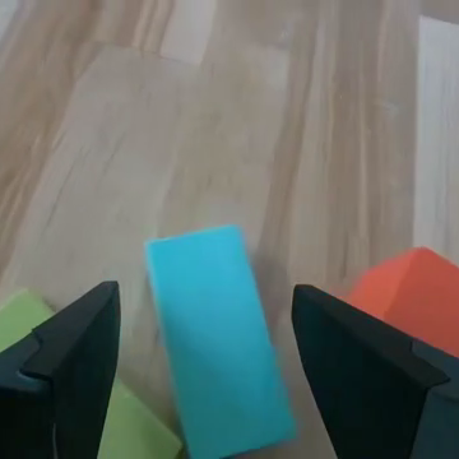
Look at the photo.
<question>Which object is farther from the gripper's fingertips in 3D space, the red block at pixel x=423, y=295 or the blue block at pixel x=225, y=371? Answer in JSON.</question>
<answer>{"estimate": "red block"}</answer>
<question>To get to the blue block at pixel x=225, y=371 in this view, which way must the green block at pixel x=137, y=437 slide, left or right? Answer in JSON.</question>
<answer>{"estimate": "right"}</answer>
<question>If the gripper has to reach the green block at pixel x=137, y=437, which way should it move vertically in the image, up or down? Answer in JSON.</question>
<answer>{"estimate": "down"}</answer>
